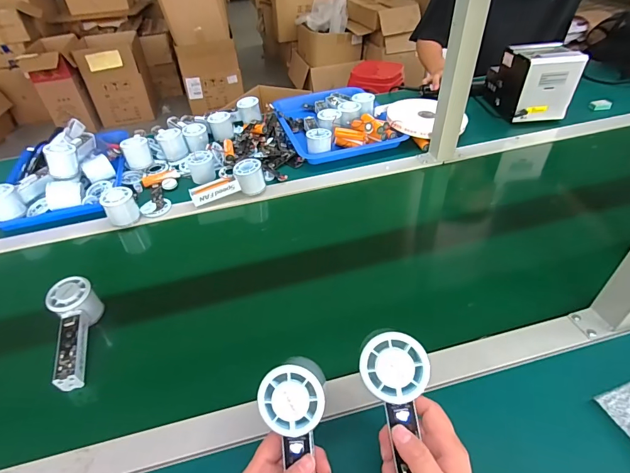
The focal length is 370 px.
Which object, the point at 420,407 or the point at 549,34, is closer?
the point at 420,407

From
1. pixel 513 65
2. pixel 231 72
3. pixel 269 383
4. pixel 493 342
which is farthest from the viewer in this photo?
pixel 231 72

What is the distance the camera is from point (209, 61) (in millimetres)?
2548

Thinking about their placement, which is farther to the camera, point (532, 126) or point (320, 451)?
point (532, 126)

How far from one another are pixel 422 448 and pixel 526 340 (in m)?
0.27

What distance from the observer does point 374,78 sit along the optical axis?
80.12 inches

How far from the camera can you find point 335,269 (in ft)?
2.04

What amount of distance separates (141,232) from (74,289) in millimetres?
239

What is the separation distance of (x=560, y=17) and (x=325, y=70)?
1.66 metres

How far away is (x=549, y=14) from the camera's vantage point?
1.10 meters

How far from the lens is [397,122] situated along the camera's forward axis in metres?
0.85

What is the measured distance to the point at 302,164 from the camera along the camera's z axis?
0.83m

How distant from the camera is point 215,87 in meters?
2.68

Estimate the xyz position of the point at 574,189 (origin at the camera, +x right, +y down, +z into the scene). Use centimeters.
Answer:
(60.9, -11.3, 90.9)

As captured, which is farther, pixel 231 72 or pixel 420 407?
pixel 231 72

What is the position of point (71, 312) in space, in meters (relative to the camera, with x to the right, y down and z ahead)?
(-0.335, 0.105, 0.492)

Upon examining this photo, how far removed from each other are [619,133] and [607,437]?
0.72 m

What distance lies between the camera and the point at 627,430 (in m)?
0.39

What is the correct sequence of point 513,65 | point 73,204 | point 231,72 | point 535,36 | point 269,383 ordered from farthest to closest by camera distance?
point 231,72 > point 535,36 > point 513,65 > point 73,204 > point 269,383

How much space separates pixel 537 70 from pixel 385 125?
1.120 ft

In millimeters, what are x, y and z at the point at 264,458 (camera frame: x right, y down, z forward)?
(-47, 202, 337)

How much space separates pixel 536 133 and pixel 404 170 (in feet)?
1.17

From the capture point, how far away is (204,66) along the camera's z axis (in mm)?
2562
